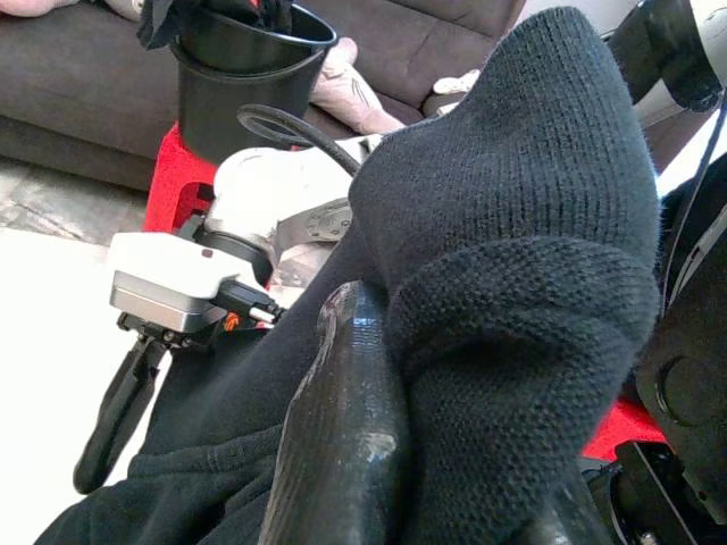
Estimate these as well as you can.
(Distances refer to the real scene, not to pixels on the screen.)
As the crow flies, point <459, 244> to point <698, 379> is 21 centimeters.
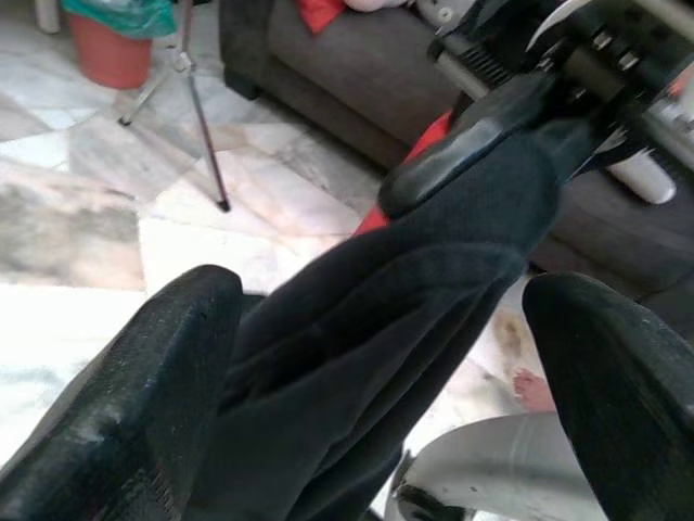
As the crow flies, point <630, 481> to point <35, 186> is 127 centimeters.
